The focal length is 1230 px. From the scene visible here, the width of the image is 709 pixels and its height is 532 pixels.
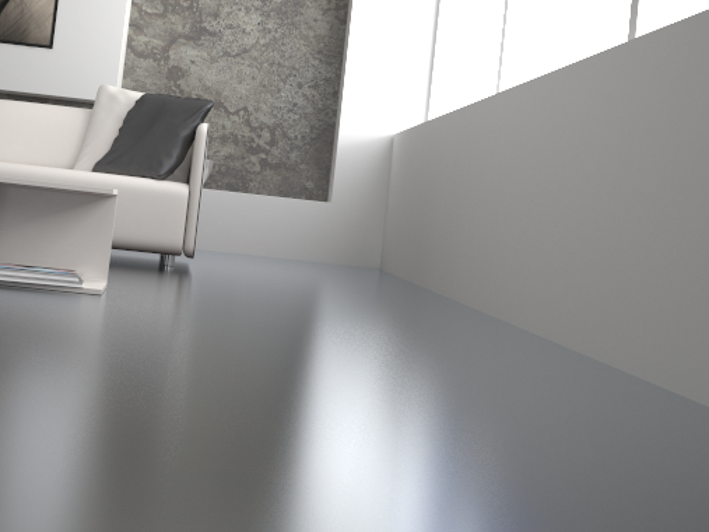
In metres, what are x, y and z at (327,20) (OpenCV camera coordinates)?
(-0.18, -1.64, 8.14)

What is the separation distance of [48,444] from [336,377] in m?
0.98

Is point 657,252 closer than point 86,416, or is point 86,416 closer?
point 86,416

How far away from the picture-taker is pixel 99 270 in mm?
3907

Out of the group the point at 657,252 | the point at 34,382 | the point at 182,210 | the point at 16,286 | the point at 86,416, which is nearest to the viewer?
the point at 86,416

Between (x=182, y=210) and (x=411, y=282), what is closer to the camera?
(x=182, y=210)

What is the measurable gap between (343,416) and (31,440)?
59 cm

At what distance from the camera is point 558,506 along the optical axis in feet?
4.93

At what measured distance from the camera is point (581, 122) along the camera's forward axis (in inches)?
148

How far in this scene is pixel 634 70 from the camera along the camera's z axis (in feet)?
10.8

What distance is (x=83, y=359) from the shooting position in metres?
2.25

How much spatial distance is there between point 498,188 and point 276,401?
2.87 m

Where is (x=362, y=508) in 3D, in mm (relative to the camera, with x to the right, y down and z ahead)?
(8, 259, 1365)

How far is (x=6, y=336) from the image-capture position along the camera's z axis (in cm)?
244

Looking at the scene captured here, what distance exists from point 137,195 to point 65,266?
1.58 m

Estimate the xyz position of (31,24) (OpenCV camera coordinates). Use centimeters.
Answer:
(-206, -153, 766)

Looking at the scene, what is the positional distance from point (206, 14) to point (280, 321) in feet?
16.4

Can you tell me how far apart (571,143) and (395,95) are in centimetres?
418

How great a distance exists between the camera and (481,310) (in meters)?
4.88

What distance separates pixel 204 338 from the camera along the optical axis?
2.83 metres

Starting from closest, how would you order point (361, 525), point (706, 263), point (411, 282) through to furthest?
1. point (361, 525)
2. point (706, 263)
3. point (411, 282)

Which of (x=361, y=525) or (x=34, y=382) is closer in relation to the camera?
(x=361, y=525)

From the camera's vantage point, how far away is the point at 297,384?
226cm
